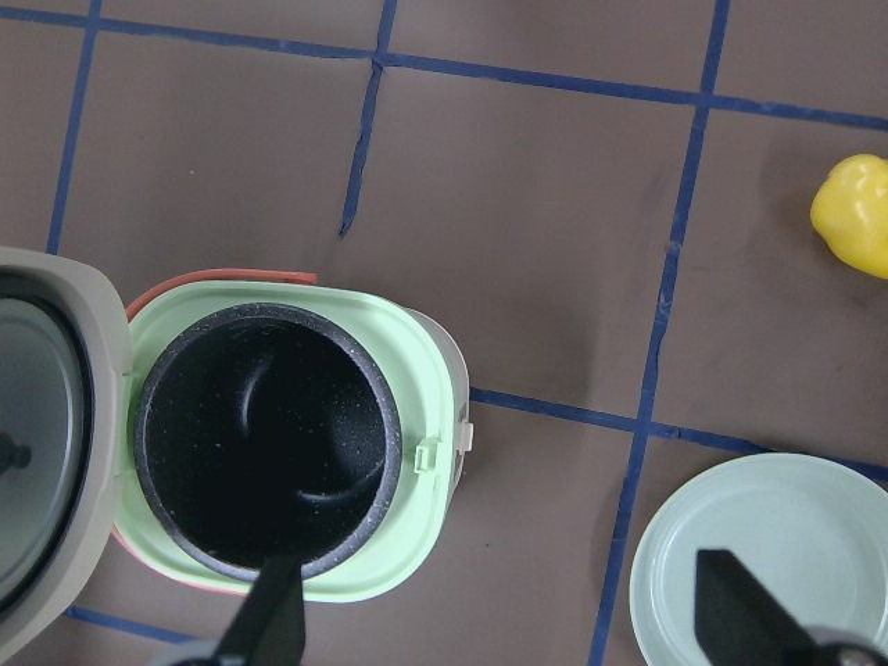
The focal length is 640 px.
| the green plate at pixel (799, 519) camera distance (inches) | 17.6 |
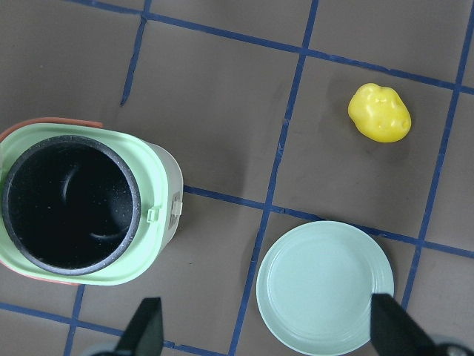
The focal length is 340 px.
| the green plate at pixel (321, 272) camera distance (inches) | 20.4 |
